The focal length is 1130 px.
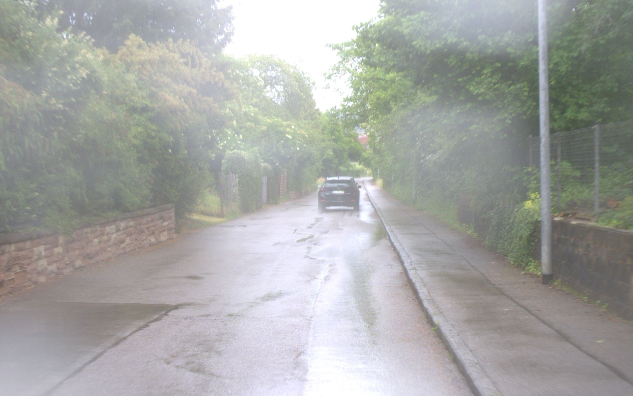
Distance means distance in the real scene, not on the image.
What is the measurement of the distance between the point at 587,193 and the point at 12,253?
7.66m

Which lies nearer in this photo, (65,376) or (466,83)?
(65,376)

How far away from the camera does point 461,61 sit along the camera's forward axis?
1754cm

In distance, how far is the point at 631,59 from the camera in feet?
71.5

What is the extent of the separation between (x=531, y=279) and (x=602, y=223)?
2.03 m

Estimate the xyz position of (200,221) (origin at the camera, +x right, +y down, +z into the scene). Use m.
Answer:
(-3.24, 0.80, 32.31)

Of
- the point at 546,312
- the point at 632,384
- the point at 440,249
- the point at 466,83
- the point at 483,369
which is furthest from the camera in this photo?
the point at 440,249

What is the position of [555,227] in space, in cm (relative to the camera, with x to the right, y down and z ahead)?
(298, 41, 1402)

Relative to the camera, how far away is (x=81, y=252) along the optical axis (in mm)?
17170

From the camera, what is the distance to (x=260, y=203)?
152 ft

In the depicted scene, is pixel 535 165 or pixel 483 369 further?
pixel 535 165

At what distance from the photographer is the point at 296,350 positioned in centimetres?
1021

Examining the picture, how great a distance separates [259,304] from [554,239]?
3768mm

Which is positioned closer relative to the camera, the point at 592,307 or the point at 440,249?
the point at 592,307

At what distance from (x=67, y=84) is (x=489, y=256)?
26.8 feet

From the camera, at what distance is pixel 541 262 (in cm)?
1585

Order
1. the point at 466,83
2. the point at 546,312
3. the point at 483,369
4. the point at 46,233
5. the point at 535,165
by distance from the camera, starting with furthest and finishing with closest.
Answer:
the point at 535,165 → the point at 466,83 → the point at 46,233 → the point at 546,312 → the point at 483,369

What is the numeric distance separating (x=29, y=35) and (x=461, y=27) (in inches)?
266

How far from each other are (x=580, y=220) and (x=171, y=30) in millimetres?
13189

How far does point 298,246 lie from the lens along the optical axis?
25328 millimetres

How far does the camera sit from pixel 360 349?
10.3 m

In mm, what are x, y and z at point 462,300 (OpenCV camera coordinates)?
(1731, 1232, 13183)

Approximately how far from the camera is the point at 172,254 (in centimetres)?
2208
